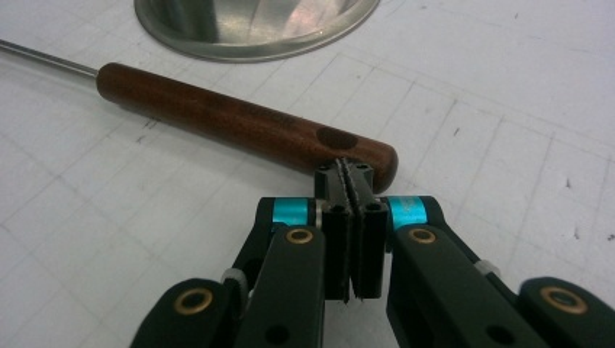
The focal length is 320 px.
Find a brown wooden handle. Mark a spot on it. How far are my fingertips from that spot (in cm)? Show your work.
Where the fingertips would meet: at (332, 192), depth ~ 11.2 cm
Brown wooden handle: at (302, 142), depth ~ 10.8 cm
Ahead = object depth - fingertip depth = 10.8 - 11.2 = -0.4 cm
Right of the fingertips ~ -1.0 cm
Down from the fingertips ~ -1.7 cm
Straight-line distance = sqrt(ahead**2 + right**2 + down**2) = sqrt((-0.4)**2 + (-1.0)**2 + (-1.7)**2) = 2.0 cm
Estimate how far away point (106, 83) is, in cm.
13.4
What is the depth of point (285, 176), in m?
0.120
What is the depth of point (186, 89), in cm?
12.6
